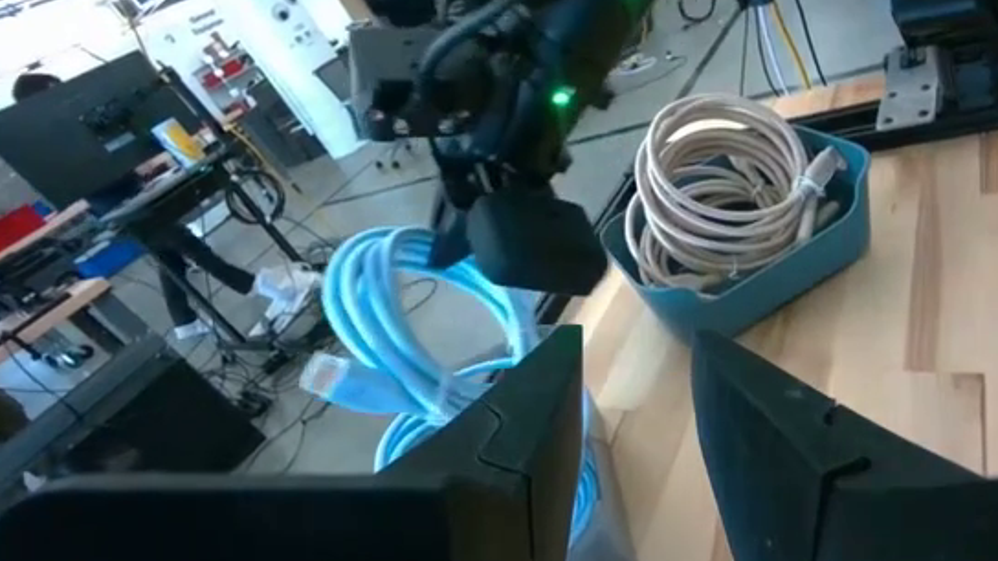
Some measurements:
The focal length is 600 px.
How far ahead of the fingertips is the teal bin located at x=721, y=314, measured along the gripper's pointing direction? 30.2 cm.
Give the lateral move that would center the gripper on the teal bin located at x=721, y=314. Right 9.1 cm.
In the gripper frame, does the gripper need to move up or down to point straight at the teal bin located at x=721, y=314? Down.
